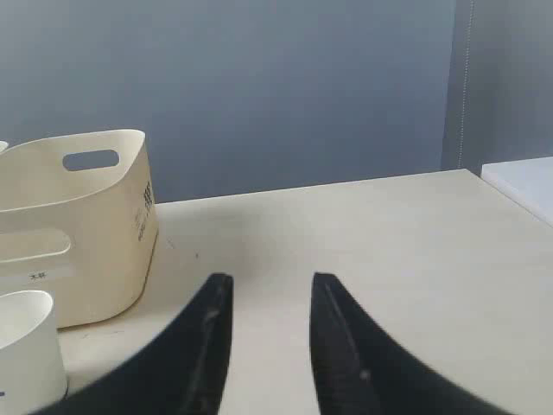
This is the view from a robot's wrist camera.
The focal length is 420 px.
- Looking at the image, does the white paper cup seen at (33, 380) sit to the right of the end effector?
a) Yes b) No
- b
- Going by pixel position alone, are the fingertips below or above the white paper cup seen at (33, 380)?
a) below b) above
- b
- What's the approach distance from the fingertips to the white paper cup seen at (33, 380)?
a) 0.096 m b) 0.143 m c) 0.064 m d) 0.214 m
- b
